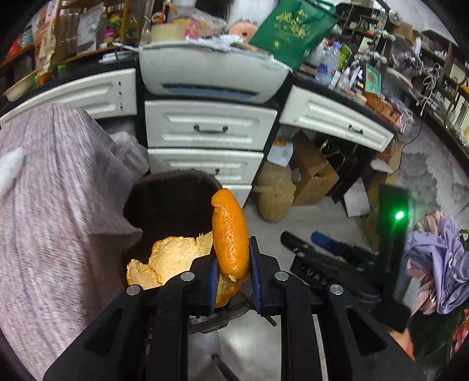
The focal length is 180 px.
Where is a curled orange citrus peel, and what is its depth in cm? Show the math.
Position in the image: (230, 234)
Edges: (212, 235), (248, 232)
Size in the image = √((248 - 212)² + (235 - 232)²) = 36 px
True size ≈ 2.0 cm
Distance from the camera = focal length × true size / size in the image = 180 × 2.0 / 36 = 10.0 cm
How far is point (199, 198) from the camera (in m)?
0.409
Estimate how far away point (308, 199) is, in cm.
107.0
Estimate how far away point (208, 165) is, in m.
0.659
